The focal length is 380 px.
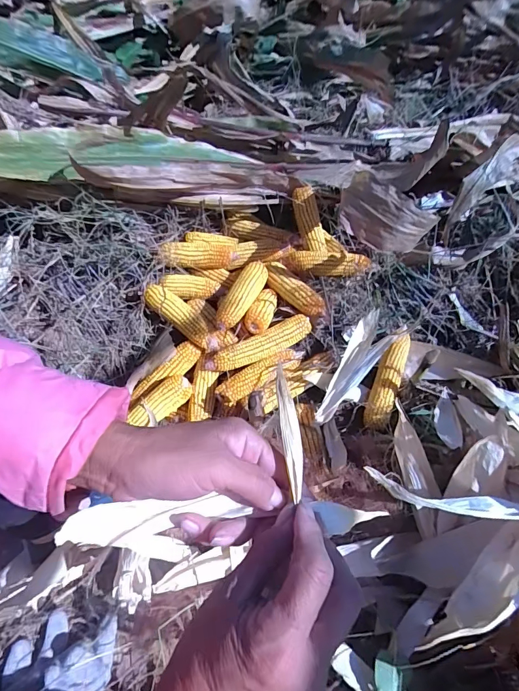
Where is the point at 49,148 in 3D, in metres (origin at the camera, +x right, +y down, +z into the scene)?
(-0.416, -0.390, 0.746)

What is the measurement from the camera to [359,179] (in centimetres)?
67.2

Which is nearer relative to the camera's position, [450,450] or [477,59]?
[450,450]

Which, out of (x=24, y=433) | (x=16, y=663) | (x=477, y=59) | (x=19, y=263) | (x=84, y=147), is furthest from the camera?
(x=477, y=59)

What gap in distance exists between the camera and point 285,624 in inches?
6.91

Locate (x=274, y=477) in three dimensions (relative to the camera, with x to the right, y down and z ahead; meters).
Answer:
(0.010, 0.085, 0.242)

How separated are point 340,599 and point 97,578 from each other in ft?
1.718

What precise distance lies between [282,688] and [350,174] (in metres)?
0.855

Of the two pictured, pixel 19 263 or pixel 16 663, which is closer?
pixel 16 663

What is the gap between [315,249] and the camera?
831 millimetres

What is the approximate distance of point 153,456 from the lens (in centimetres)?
21.2

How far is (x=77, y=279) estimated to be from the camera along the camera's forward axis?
77.5cm

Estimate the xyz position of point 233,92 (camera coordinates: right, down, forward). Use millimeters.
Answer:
(-72, -707, 1052)

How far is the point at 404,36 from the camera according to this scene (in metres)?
1.261

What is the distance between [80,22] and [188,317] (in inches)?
36.61

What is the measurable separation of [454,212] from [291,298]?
0.382 meters

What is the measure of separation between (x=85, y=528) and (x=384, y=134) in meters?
1.007

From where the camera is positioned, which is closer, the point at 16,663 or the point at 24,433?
the point at 24,433

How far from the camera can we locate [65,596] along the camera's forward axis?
0.553 meters

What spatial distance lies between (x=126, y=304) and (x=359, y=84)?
3.471 feet

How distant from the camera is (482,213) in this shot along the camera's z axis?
2.762ft

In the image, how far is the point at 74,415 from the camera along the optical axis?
219 mm

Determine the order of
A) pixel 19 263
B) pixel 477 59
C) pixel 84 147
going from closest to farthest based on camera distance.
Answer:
1. pixel 84 147
2. pixel 19 263
3. pixel 477 59
